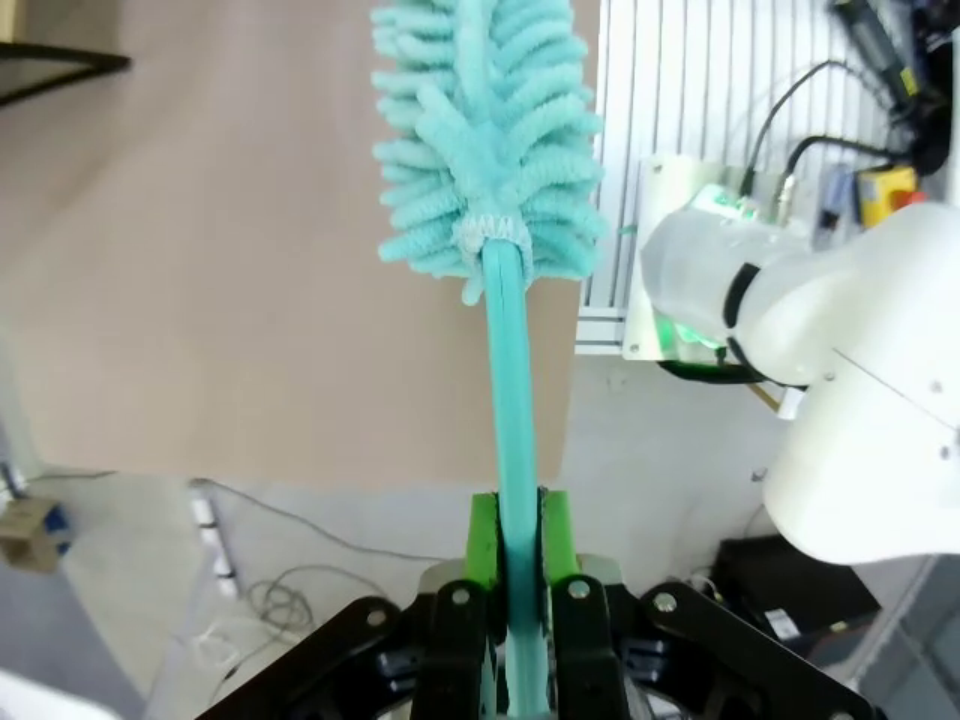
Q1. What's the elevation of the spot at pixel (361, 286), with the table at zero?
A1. It's 0.0 centimetres up.

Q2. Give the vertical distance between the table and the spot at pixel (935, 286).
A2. Its height is 23.1 centimetres.

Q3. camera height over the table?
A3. It's 43.7 centimetres up.

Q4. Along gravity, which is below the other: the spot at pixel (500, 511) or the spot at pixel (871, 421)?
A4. It's the spot at pixel (871, 421).

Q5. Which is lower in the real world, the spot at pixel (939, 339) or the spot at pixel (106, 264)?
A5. It's the spot at pixel (106, 264).

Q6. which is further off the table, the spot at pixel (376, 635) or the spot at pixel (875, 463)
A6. It's the spot at pixel (376, 635).

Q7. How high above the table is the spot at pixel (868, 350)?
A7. It's 20.7 centimetres up.

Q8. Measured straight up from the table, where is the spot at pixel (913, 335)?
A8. It's 22.9 centimetres up.

